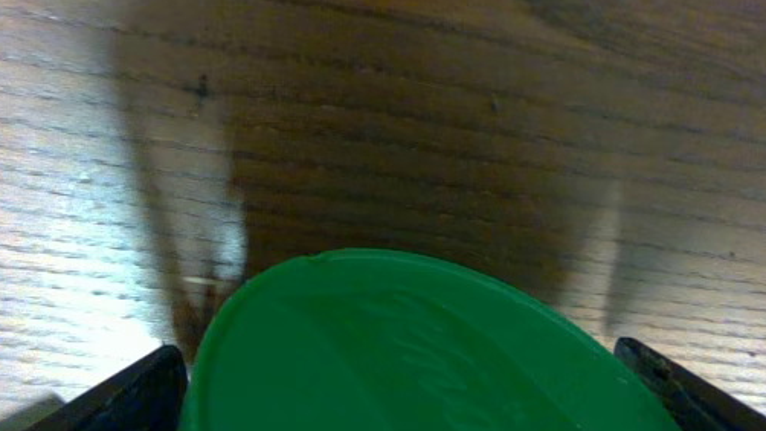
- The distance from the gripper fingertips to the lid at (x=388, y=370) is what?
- approx 28 mm
